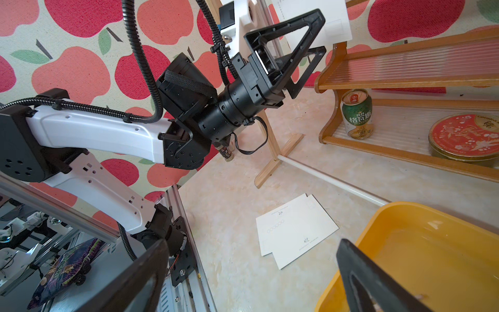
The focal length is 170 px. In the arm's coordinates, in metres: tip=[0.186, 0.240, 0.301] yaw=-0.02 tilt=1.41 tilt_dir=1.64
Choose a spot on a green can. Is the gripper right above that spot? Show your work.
Green can: at (356, 113)
Going straight down, the gripper lands: below the picture
Gap right in the picture ≈ 0.178 m
Gap up in the picture ≈ 0.329 m
Picture right, in the arm's axes = (cos(yaw), sin(yaw)) = (cos(-0.02), sin(-0.02)) = (1.000, -0.020)
Picture up, in the arm's axes = (-sin(yaw), cos(yaw)) = (0.020, 1.000)
Move = gap right × picture right + gap up × picture up = 0.178 × (1.000, -0.020) + 0.329 × (0.020, 1.000) = (0.185, 0.325) m
New position = tip + move = (0.186, 0.240) + (0.185, 0.325) = (0.371, 0.565) m
Length of the move = √(0.185² + 0.325²) = 0.374 m
Lined up (within 0.02 m)? 0.374 ≥ 0.02, so no
